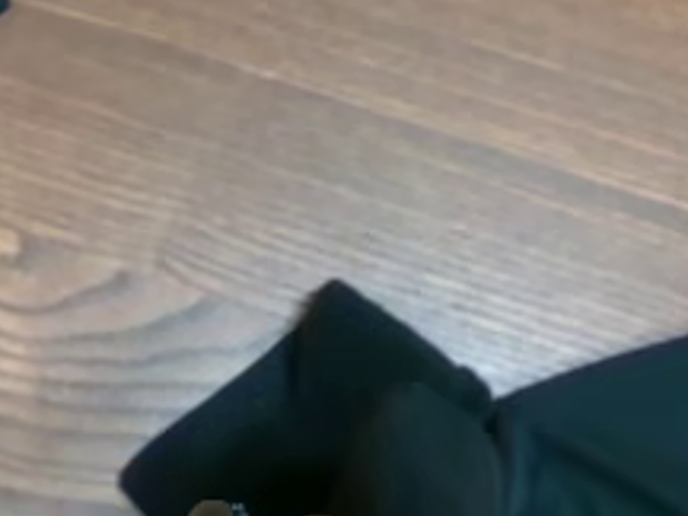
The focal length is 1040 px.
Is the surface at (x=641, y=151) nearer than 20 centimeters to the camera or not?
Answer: No.
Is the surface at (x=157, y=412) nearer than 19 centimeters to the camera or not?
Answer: No.
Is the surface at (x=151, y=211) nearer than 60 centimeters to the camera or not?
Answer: Yes.
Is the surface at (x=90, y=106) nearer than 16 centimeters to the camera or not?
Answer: No.
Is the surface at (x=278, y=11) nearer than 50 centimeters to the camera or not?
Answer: Yes.
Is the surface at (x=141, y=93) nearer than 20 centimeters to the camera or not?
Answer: No.
